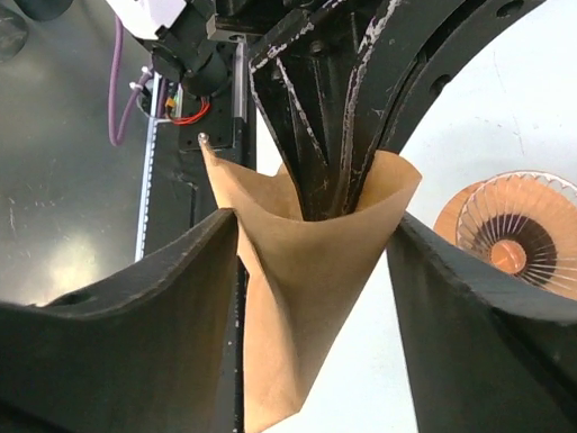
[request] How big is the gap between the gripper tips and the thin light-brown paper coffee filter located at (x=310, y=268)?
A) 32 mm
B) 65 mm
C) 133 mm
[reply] A) 32 mm
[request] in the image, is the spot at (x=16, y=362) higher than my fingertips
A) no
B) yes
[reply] A) no
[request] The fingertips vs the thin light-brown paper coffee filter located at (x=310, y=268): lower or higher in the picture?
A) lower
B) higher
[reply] B) higher
